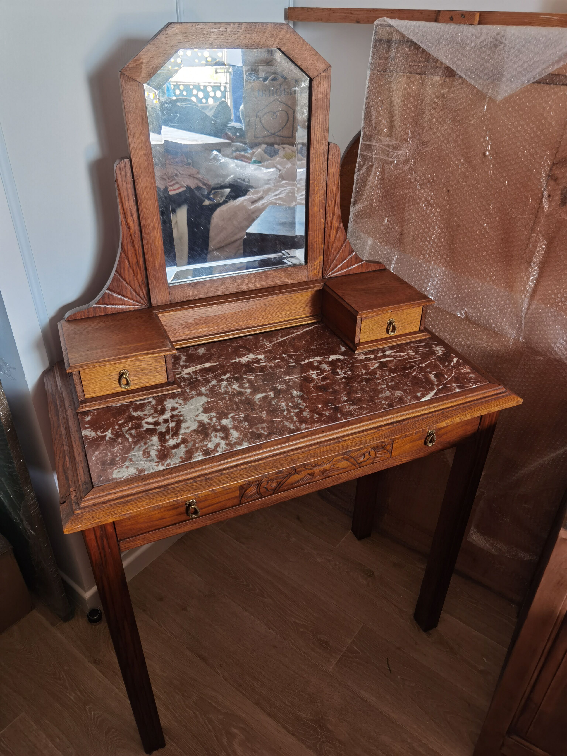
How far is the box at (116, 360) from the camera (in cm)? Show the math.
Edge pixels: (64, 366), (175, 348)
Physical span ≈ 20.7 cm
Span in the image = √((175 - 64)² + (366 - 348)²) = 112 px
Focal length ≈ 550 px
Depth = focal length × physical span / span in the image = 550 × 20.7 / 112 = 101.7 cm
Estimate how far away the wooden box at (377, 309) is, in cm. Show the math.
Edge pixels: (321, 302), (433, 302)
Physical span ≈ 24.6 cm
Span in the image = 433 - 321 = 112 px
Depth = focal length × physical span / span in the image = 550 × 24.6 / 112 = 120.8 cm
